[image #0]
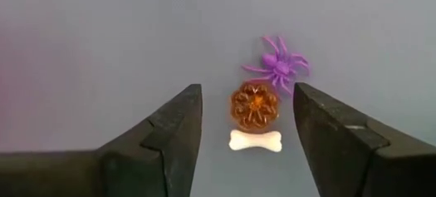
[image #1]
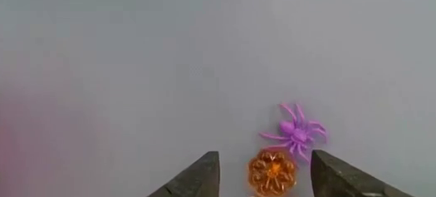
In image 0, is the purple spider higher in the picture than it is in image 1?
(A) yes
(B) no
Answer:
A
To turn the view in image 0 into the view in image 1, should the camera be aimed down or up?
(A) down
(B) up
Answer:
B
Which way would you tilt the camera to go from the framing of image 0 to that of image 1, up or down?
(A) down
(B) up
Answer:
B
